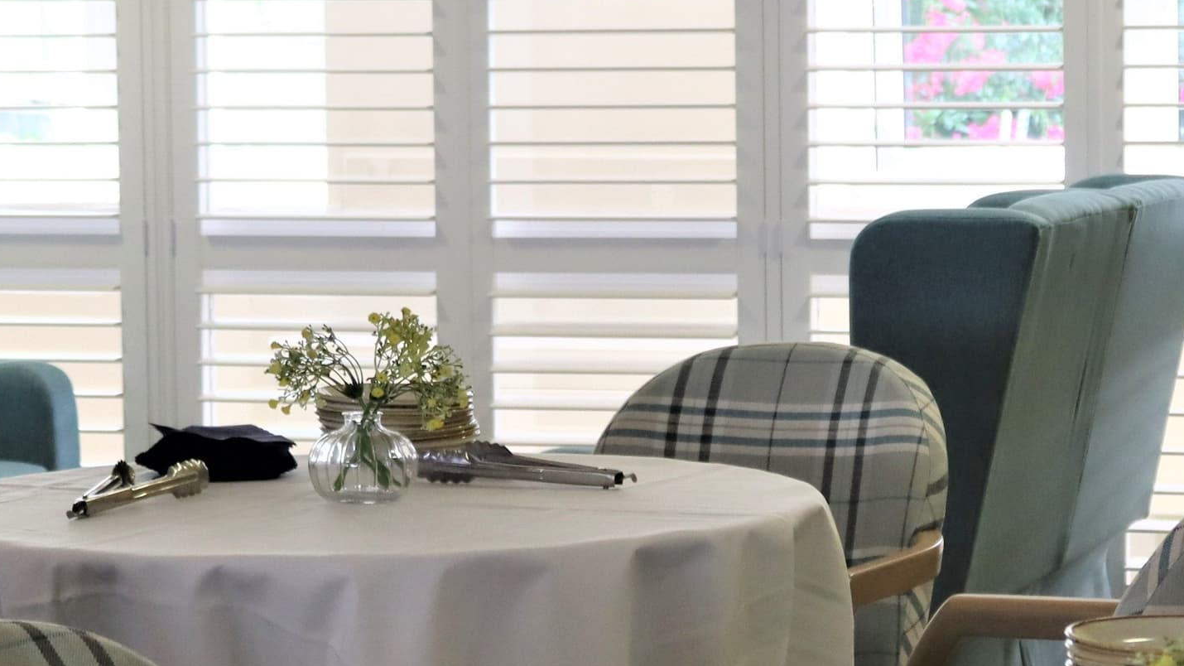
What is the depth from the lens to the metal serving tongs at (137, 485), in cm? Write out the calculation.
Opposite edges: (68, 505), (208, 477)
True size across the line of sight ≈ 17.3 cm
Size in pixels = √((208 - 68)² + (505 - 477)²) = 143 px
Focal length ≈ 2650 px
Distance = focal length × true size / size in pixels = 2650 × 17.3 / 143 = 320.6 cm
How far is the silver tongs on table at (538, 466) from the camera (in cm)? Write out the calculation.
Opposite edges: (417, 462), (631, 472)
True size across the line of sight ≈ 27.4 cm
Size in pixels = √((631 - 417)² + (472 - 462)²) = 214 px
Distance = focal length × true size / size in pixels = 2650 × 27.4 / 214 = 339.3 cm
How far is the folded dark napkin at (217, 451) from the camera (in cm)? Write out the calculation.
Opposite edges: (135, 455), (293, 451)
True size across the line of sight ≈ 20.2 cm
Size in pixels = √((293 - 135)² + (455 - 451)²) = 158 px
Distance = focal length × true size / size in pixels = 2650 × 20.2 / 158 = 338.8 cm
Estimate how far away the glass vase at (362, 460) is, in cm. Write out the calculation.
Opposite edges: (305, 462), (419, 462)
True size across the line of sight ≈ 13.7 cm
Size in pixels = 419 - 305 = 114 px
Distance = focal length × true size / size in pixels = 2650 × 13.7 / 114 = 318.5 cm
